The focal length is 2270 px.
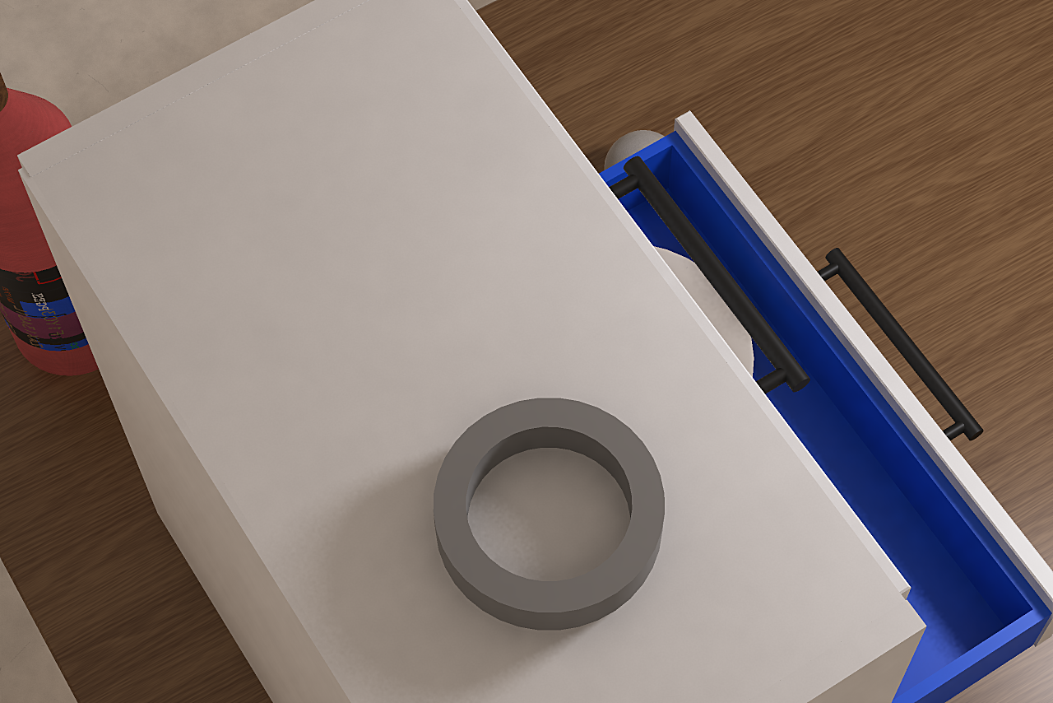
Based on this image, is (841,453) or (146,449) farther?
(841,453)

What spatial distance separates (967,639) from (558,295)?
440 mm

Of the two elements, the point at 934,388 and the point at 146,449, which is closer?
the point at 146,449

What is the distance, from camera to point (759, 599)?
3.418 feet

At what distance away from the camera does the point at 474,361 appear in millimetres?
1096

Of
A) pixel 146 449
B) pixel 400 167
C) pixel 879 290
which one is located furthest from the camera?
pixel 879 290

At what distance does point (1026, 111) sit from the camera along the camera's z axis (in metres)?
1.70

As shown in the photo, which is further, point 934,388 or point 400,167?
point 934,388

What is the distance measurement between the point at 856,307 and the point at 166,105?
634 mm

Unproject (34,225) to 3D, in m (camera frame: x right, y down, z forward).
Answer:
(-0.307, -0.079, 1.418)

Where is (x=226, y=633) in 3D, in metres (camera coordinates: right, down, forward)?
(-0.201, 0.189, 1.521)

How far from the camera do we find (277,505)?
1064 mm

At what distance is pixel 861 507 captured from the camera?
4.733 ft

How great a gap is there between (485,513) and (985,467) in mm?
610

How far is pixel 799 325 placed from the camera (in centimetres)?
145.8

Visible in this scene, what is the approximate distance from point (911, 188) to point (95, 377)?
0.61 metres

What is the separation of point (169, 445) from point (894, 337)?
504 mm

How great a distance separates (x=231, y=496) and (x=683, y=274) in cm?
50.9

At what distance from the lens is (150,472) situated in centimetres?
141.3

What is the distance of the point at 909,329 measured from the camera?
1618 mm

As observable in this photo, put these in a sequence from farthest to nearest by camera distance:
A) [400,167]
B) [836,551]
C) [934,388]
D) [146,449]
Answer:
[934,388], [146,449], [400,167], [836,551]

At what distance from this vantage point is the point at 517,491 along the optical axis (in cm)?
106.6

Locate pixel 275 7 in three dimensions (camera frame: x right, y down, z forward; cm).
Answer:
(-27.5, -37.5, 248.3)
